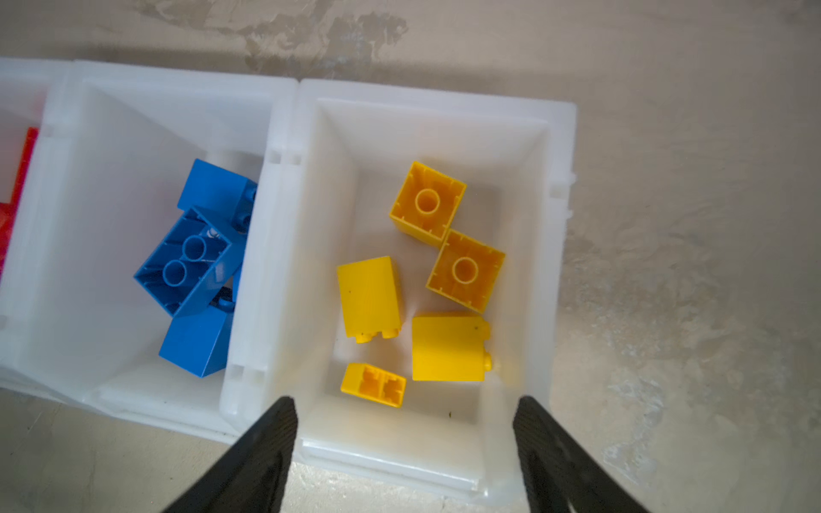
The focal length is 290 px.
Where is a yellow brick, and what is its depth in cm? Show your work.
Position in the image: (372, 383)
Edges: (344, 375), (404, 392)
Size in pixels = √((404 - 344)² + (392 - 375)²) = 62 px
True size ≈ 3.8 cm
Depth = focal length × true size / size in pixels = 290 × 3.8 / 62 = 17.8 cm
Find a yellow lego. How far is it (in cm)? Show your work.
Position in the image: (423, 210)
Edges: (399, 192), (453, 217)
Size in pixels = √((453 - 399)² + (217 - 192)²) = 60 px
True size ≈ 3.3 cm
Depth = focal length × true size / size in pixels = 290 × 3.3 / 60 = 15.9 cm
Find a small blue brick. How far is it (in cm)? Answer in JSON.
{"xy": [220, 191], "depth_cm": 18.0}
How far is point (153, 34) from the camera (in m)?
0.24
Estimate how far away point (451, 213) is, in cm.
16.3
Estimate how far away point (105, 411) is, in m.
0.17
